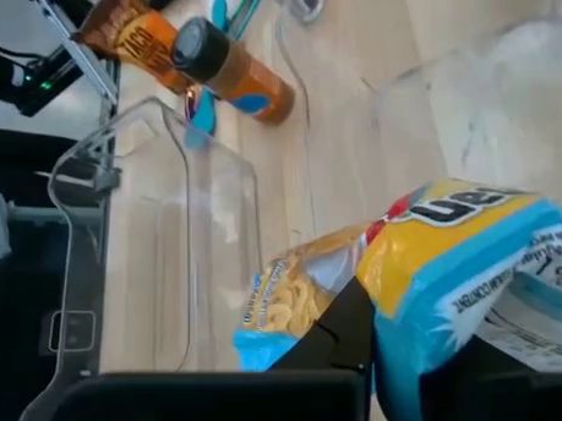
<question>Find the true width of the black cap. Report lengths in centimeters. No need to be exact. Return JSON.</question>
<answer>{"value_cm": 4}</answer>
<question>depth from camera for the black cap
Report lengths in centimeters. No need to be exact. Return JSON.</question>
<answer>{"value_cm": 29}</answer>
